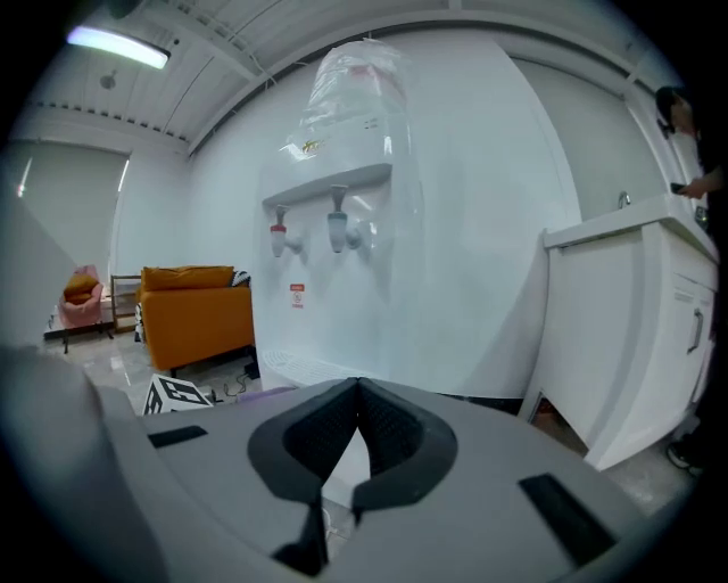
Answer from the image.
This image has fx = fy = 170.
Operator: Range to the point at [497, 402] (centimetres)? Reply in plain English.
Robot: Roughly 55.7 cm.
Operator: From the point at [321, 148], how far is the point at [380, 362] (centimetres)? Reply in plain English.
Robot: approx 33.2 cm
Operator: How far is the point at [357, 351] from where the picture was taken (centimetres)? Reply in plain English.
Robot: Roughly 24.8 cm from the viewpoint.
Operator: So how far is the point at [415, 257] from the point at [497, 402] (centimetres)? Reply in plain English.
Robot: Just about 84.3 cm.
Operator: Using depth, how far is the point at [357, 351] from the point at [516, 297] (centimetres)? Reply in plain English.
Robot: It comes to 67.1 cm.
